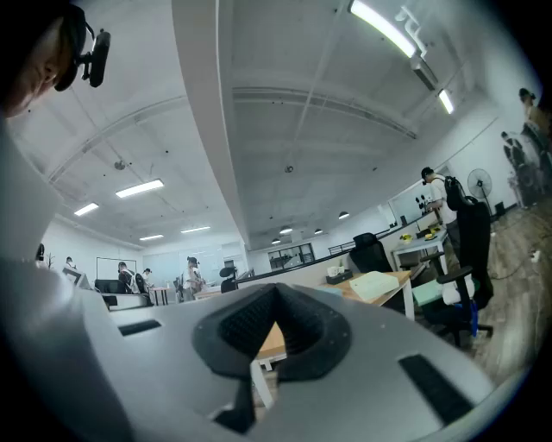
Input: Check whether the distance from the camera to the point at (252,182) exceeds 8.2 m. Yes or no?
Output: No
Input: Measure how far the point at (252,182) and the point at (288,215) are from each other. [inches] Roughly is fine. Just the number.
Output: 105
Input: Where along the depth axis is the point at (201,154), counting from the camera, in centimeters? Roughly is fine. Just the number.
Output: 258
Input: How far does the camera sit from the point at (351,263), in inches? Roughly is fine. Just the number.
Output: 56
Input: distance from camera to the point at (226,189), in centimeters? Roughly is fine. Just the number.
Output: 168
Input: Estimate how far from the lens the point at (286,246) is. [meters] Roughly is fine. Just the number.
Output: 5.93
